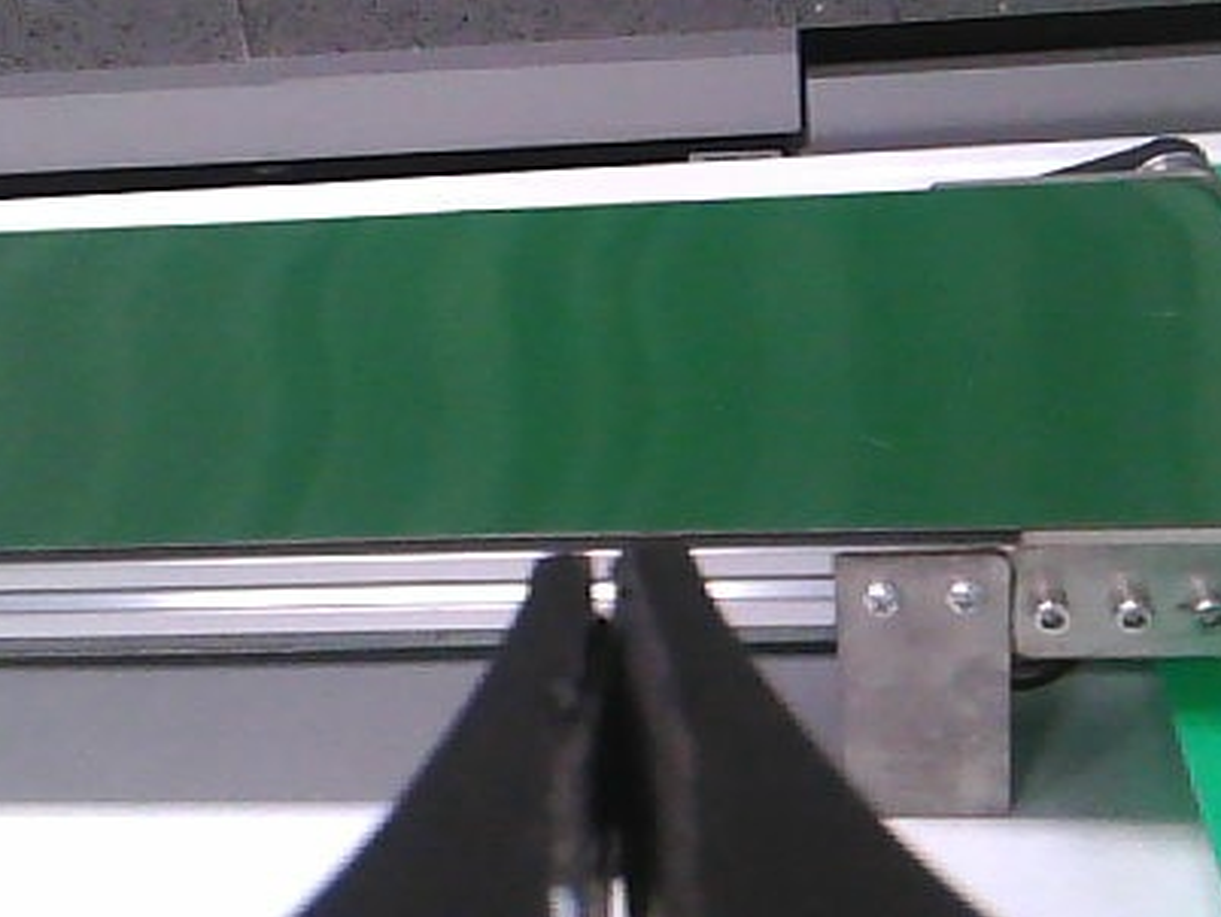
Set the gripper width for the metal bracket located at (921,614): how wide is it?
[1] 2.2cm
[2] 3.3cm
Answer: 2
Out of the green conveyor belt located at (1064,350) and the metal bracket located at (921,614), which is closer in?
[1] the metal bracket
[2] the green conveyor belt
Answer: 1
